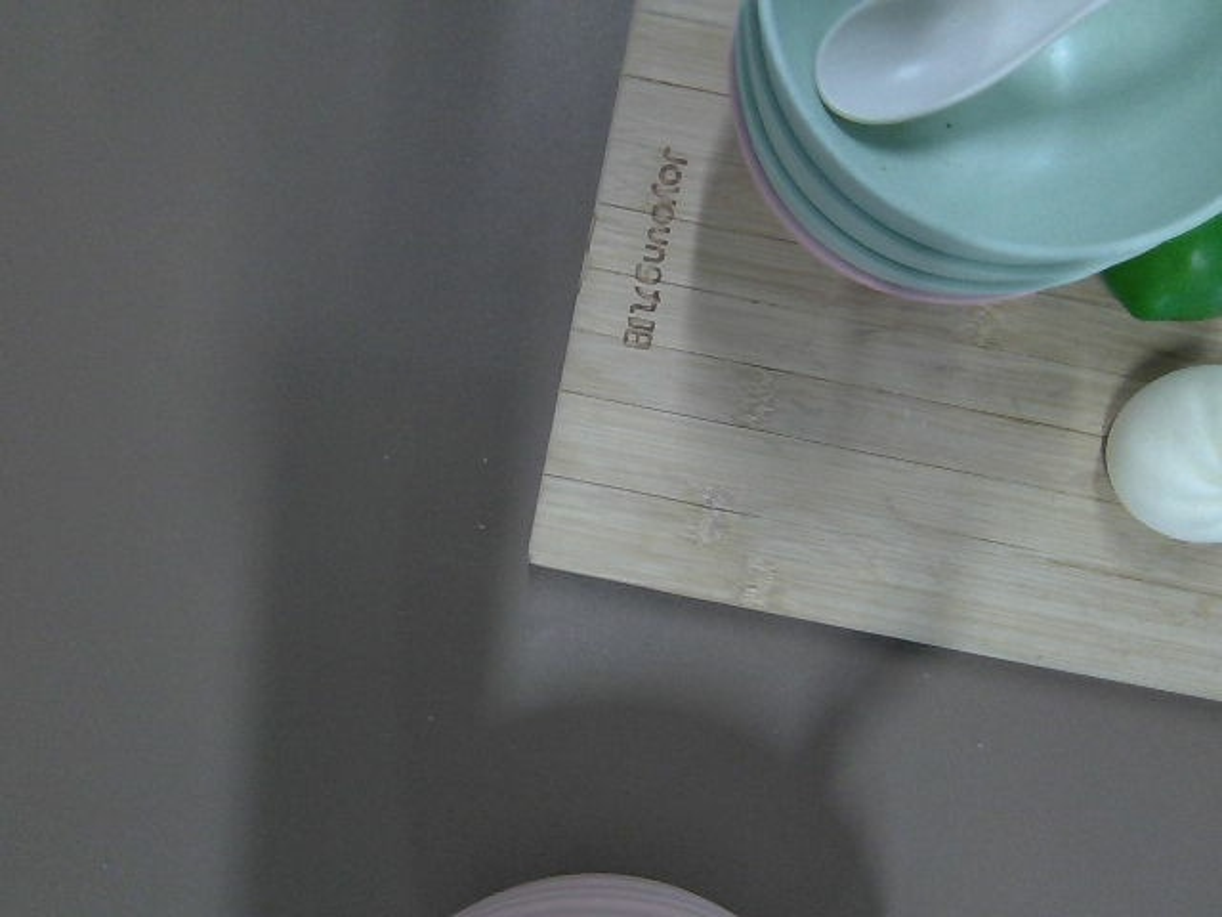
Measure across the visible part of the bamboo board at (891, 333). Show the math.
Actual size ≈ 20.1 cm
Edge pixels: (584, 273), (1140, 383)
Size in pixels = √((1140 − 584)² + (383 − 273)²) = 567 px
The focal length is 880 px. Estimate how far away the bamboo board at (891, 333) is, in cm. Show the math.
Distance = focal length × actual size / size in pixels = 880 × 20.1 / 567 = 31.2 cm
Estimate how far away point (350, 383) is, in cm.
33.2
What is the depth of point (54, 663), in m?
0.343
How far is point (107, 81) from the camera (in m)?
0.326
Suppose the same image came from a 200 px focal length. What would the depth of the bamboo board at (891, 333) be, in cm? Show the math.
Distance = focal length × actual size / size in pixels = 200 × 20.1 / 567 = 7.1 cm
